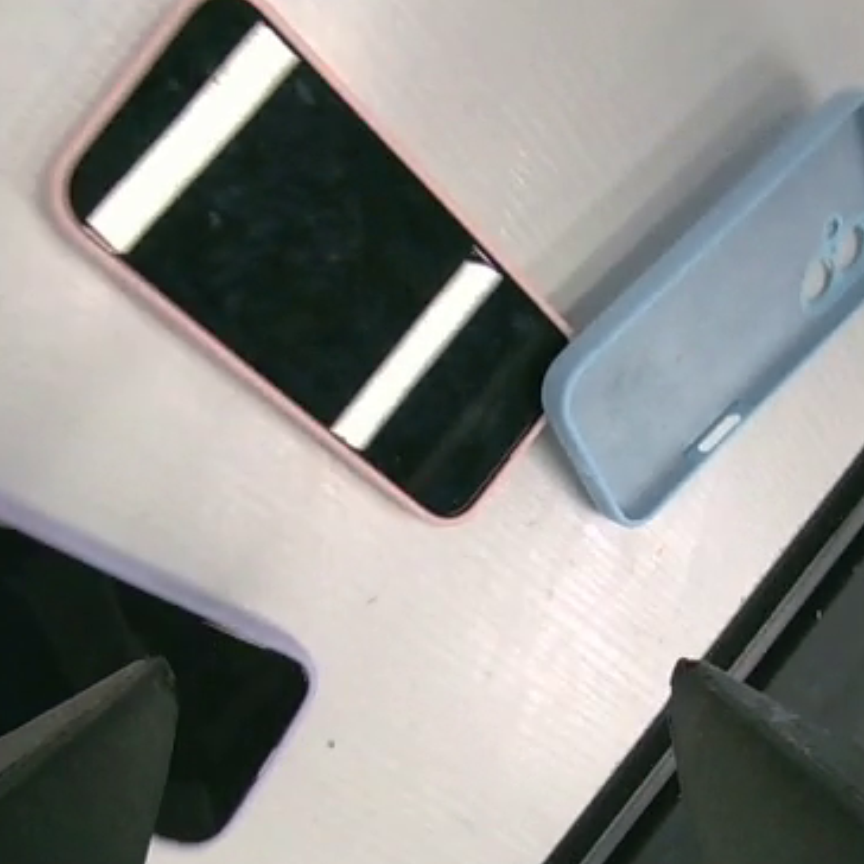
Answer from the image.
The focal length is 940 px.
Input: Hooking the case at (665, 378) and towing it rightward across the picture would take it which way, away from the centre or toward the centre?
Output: away from the centre
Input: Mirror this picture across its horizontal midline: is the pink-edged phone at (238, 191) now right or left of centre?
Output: left
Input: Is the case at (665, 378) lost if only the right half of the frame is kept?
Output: no
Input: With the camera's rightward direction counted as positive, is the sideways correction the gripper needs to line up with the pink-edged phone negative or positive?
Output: negative
